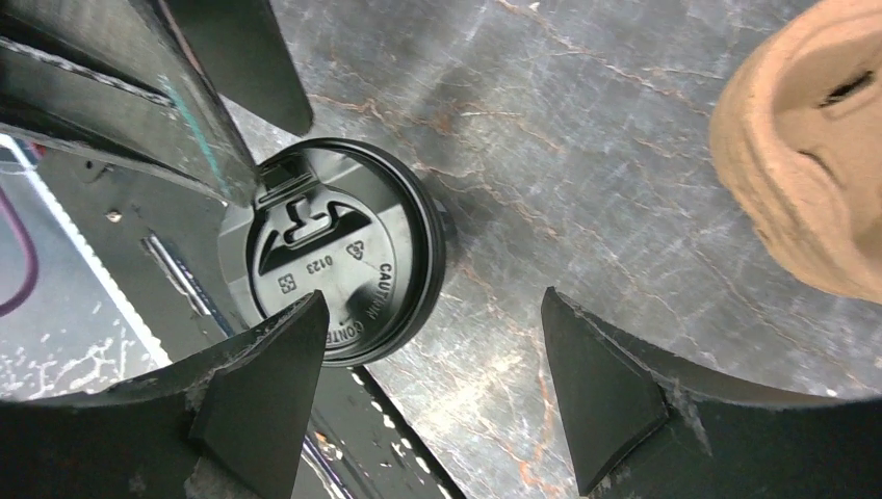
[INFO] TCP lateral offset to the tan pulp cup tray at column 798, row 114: right by 6 inches
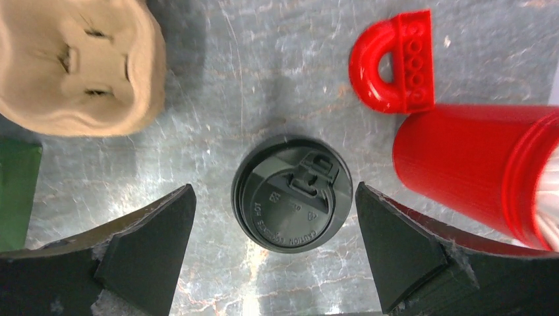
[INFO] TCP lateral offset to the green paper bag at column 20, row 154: left by 9 inches
